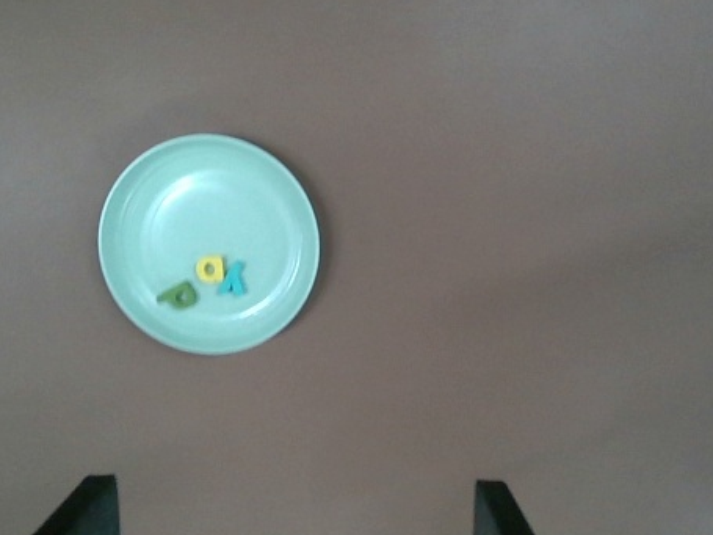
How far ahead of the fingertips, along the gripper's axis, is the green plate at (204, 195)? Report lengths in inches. Approximately 15.9in.
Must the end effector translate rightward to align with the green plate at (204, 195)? no
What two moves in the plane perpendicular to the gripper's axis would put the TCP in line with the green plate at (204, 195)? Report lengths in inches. 4.4in to the left and 3.3in up.
